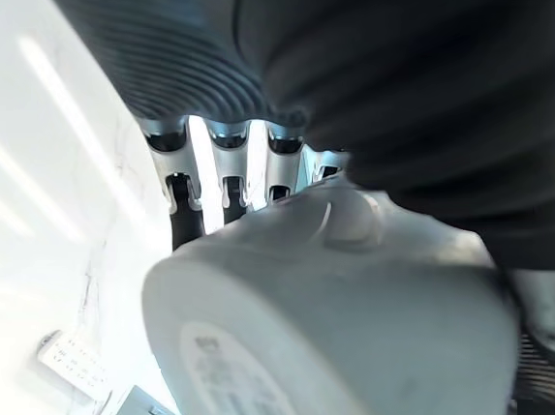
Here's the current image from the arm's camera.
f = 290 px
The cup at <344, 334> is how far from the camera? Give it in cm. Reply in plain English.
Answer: 6.2 centimetres or so.
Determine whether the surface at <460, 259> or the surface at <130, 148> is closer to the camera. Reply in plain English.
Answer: The closer one is the surface at <460, 259>.
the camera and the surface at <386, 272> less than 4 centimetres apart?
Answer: no
